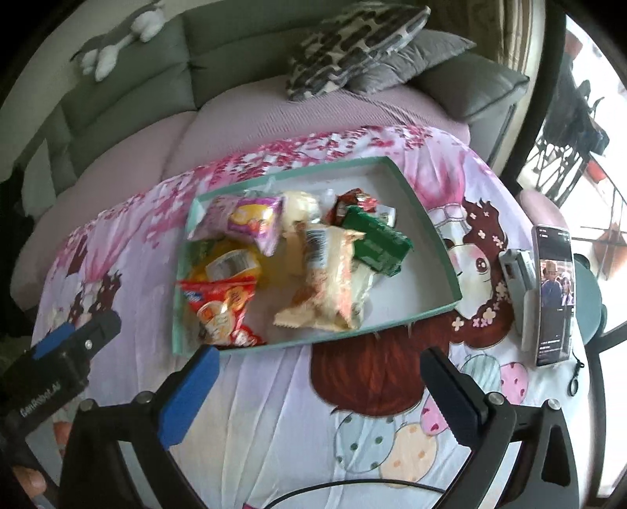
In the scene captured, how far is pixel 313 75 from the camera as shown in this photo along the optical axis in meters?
0.428

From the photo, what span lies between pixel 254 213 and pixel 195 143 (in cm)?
43.7

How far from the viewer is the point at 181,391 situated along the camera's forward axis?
7.0 cm

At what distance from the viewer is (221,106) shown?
569 mm

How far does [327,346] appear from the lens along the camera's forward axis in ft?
0.740

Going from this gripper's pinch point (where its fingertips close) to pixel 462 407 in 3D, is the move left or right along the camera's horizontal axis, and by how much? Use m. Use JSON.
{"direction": "right", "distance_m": 0.051}

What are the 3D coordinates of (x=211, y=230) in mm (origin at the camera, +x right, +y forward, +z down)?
(-110, 226, -47)

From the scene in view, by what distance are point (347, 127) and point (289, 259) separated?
355 millimetres

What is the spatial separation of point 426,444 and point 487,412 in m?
0.162

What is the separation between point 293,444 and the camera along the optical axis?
18.4 cm

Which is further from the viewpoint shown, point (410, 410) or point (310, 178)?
point (310, 178)

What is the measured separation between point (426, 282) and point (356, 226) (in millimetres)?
97

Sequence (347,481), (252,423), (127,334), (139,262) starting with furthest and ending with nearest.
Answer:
(139,262) → (127,334) → (252,423) → (347,481)

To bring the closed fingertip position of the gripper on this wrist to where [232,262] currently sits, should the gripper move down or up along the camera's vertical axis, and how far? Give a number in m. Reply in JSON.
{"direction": "up", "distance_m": 0.050}

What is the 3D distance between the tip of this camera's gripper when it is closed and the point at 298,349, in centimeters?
10.7

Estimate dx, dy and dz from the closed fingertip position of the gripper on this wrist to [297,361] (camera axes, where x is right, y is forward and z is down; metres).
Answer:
(-0.021, 0.093, 0.046)

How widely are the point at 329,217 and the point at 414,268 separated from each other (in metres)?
0.111

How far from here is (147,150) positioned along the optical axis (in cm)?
54.9

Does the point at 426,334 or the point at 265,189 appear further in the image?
the point at 265,189

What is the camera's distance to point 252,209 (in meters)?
0.215

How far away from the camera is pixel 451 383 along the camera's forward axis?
0.075m

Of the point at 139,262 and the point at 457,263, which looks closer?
the point at 457,263

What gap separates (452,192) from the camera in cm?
30.0

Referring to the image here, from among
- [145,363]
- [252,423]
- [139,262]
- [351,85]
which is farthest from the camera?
[351,85]

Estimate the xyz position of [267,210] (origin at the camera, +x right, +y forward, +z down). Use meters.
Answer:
(-0.048, 0.218, -0.062)

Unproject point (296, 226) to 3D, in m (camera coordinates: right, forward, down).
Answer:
(-0.020, 0.220, -0.047)

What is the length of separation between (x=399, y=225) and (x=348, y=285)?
128 millimetres
